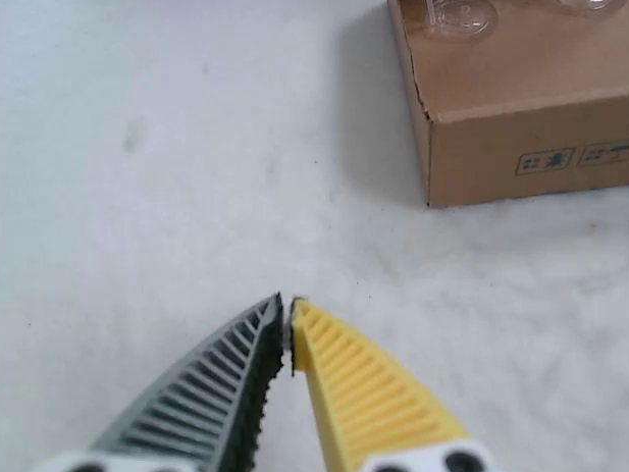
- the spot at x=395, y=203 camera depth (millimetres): 200
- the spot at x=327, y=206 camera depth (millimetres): 206
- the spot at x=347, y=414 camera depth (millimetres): 92
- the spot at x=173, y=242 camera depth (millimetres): 213
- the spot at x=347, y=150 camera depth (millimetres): 221
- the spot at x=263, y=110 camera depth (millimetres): 246
